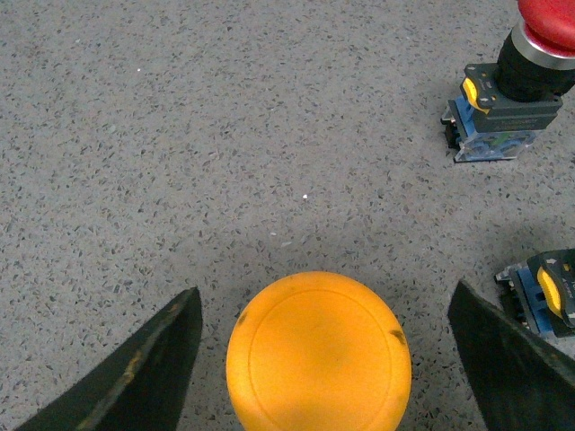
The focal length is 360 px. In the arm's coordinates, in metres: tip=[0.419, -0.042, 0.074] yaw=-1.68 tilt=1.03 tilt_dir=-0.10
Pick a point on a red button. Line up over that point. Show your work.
Red button: pixel (539, 64)
Spot straight below the gripper: (323, 285)
Gap right in the picture ≈ 0.082 m
Gap up in the picture ≈ 0.082 m
Picture right, in the arm's axes = (cos(yaw), sin(yaw)) = (cos(-1.68), sin(-1.68)) = (-0.109, -0.994)
Picture up, in the arm's axes = (-sin(yaw), cos(yaw)) = (0.994, -0.109)
Move = gap right * picture right + gap up * picture up = 0.082 * (-0.109, -0.994) + 0.082 * (0.994, -0.109) = (0.073, -0.090) m
Target = tip + move = (0.419, -0.042) + (0.073, -0.090) = (0.492, -0.132) m
Length of the move = sqrt(0.073^2 + (-0.090)^2) = 0.116 m
Lined up before moving (within 0.02 m)? 0.116 >= 0.02, so no
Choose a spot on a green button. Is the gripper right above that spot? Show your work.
Green button: pixel (547, 293)
Spot straight below the gripper: (323, 285)
Gap right in the picture ≈ 0.077 m
Gap up in the picture ≈ 0.004 m
Picture right, in the arm's axes = (cos(yaw), sin(yaw)) = (cos(-1.68), sin(-1.68)) = (-0.109, -0.994)
Picture up, in the arm's axes = (-sin(yaw), cos(yaw)) = (0.994, -0.109)
Move = gap right * picture right + gap up * picture up = 0.077 * (-0.109, -0.994) + 0.004 * (0.994, -0.109) = (-0.004, -0.077) m
Target = tip + move = (0.419, -0.042) + (-0.004, -0.077) = (0.415, -0.119) m
Length of the move = sqrt((-0.004)^2 + (-0.077)^2) = 0.077 m
Lined up (within 0.02 m)? 0.077 >= 0.02, so no
